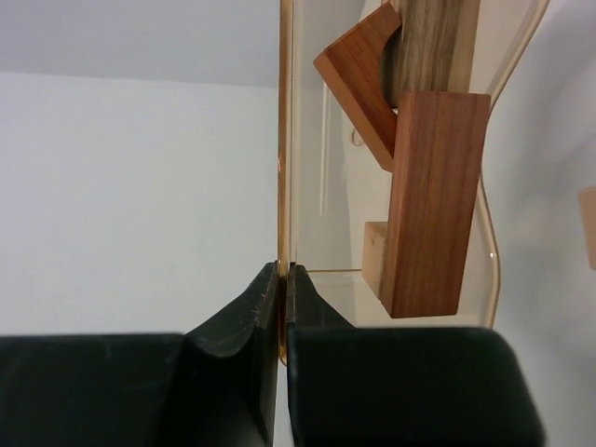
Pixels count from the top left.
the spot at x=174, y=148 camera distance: 27.6 inches
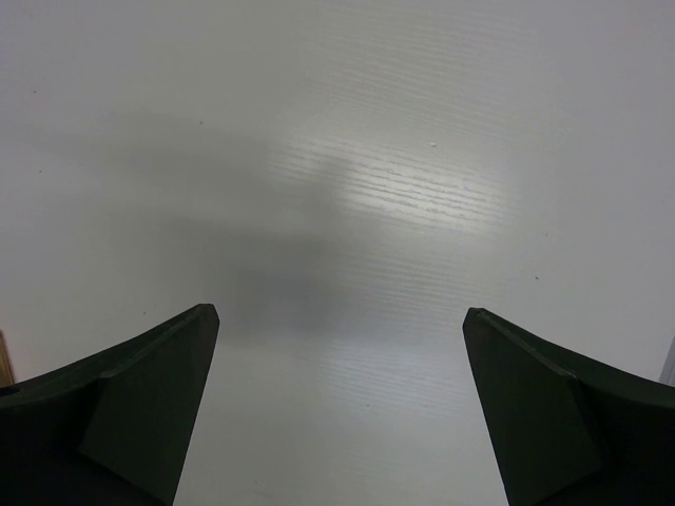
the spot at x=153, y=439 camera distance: 3.9 inches
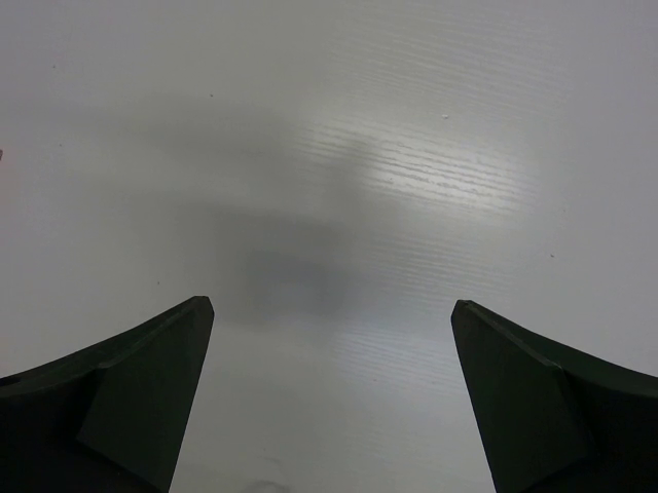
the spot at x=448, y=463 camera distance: 12.2 inches
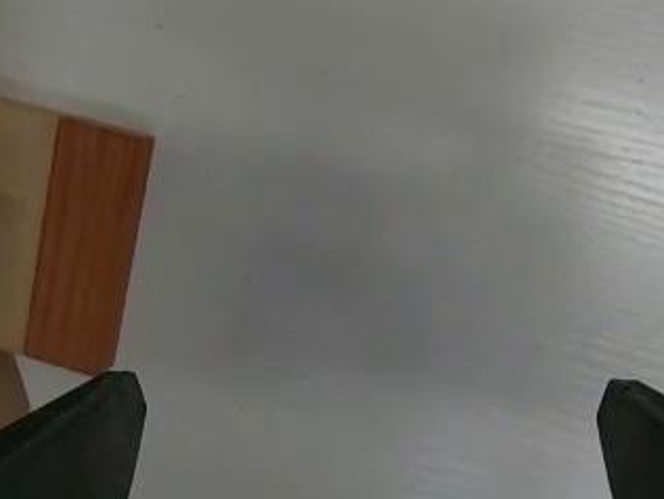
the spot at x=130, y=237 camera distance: 11.8 inches
